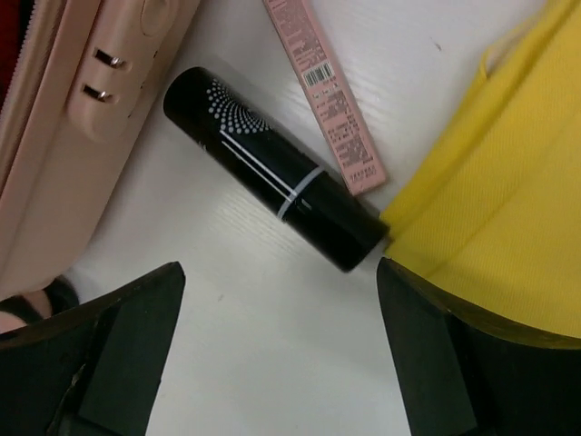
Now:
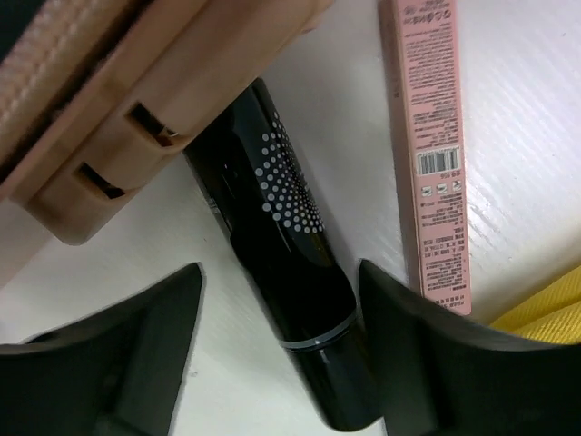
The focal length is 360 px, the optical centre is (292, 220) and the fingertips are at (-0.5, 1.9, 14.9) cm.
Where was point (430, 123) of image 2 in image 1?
[304, 53]
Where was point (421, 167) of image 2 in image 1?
[308, 82]
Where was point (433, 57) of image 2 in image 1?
[292, 14]
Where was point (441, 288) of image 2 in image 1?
[354, 164]
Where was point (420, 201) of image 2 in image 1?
[315, 104]
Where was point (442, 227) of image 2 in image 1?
[337, 118]
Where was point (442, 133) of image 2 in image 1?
[314, 56]
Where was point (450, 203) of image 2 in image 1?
[336, 100]
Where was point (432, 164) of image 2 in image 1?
[314, 78]
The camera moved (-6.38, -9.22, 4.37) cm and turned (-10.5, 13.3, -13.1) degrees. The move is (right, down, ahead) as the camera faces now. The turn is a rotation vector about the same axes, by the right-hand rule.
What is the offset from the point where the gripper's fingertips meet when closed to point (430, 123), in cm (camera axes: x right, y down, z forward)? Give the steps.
In image 1: (304, 53)
Lens distortion: small
Corrected for the turn = (304, 53) rotated by (10.5, -13.3, 13.1) degrees = (267, -39)
Shift in x = 267 - 430 = -163 px
Pixels from centre = 267 - 292 = -25 px
Depth = (focal length × move right - pixels from centre × move ahead) / shift = (360 × (-6.38) - (-25) × 4.37) / (-163) = (-2296.8 - (-109.25)) / (-163) = -2187.55 / (-163) = 13.4 cm
Right of the camera = (x - centre x) × depth / focal length = (430 - 292) × 13.4 / 360 = 5.1 cm
Down from the camera = (y - centre y) × depth / focal length = (123 - 220) × 13.4 / 360 = -3.6 cm
Offset = (right, down, depth) - fingertips = (5.1, -3.6, 13.4) - (-0.5, 1.9, 14.9) = (5.6, -5.5, -1.5) cm
Between the fingers? no
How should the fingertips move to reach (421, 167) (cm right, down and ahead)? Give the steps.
In image 1: (308, 82)
Lens distortion: small
Corrected for the turn = (308, 82) rotated by (10.5, -13.3, 13.1) degrees = (264, -3)
Shift in y = -3 - 167 = -170 px
Pixels from centre = -3 - 220 = -223 px
Depth = (focal length × move down - pixels from centre × move ahead) / shift = (360 × (-9.22) - (-223) × 4.37) / (-170) = (-3319.2 - (-974.51)) / (-170) = -2344.69 / (-170) = 13.8 cm
Right of the camera = (x - centre x) × depth / focal length = (421 - 292) × 13.8 / 360 = 4.9 cm
Down from the camera = (y - centre y) × depth / focal length = (167 - 220) × 13.8 / 360 = -2.0 cm
Offset = (right, down, depth) - fingertips = (4.9, -2.0, 13.8) - (-0.5, 1.9, 14.9) = (5.4, -3.9, -1.1) cm
Between the fingers? no
